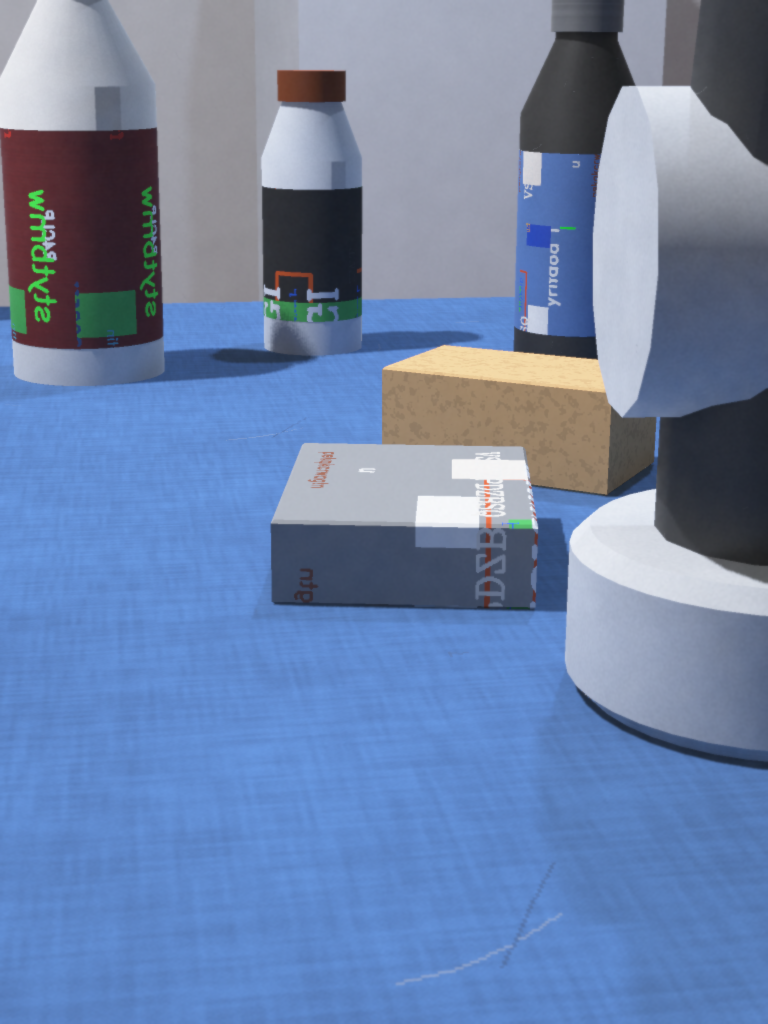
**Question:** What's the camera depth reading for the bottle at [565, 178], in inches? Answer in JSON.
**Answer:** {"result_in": 26.0}

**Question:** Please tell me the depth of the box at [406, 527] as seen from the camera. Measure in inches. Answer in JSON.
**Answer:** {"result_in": 15.2}

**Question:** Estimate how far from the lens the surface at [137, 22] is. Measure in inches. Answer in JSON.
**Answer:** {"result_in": 122.0}

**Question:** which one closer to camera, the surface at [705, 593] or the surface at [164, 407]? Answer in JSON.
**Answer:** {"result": "surface at [705, 593]"}

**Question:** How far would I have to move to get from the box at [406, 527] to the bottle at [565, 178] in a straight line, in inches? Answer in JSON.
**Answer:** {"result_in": 12.4}

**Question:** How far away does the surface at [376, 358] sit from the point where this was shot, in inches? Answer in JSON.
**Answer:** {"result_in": 27.9}

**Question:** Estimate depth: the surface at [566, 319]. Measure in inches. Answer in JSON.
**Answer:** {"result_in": 26.6}

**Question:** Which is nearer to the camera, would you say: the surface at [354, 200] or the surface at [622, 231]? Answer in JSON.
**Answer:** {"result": "surface at [622, 231]"}

